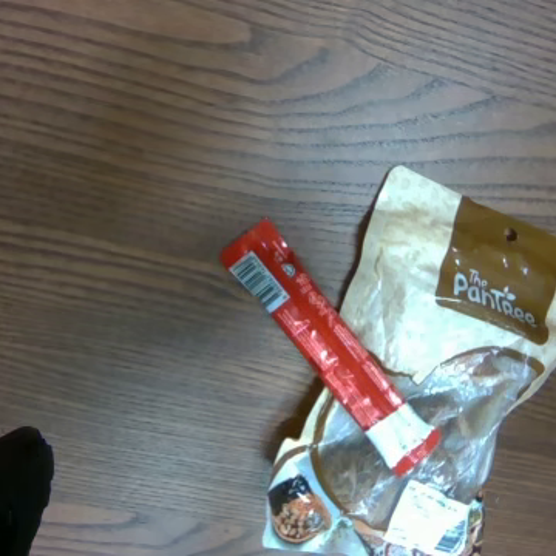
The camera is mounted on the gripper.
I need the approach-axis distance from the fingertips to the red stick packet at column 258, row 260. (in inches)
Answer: About 7.0 inches
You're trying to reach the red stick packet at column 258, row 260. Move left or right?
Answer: Left
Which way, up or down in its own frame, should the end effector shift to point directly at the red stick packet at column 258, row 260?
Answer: Down
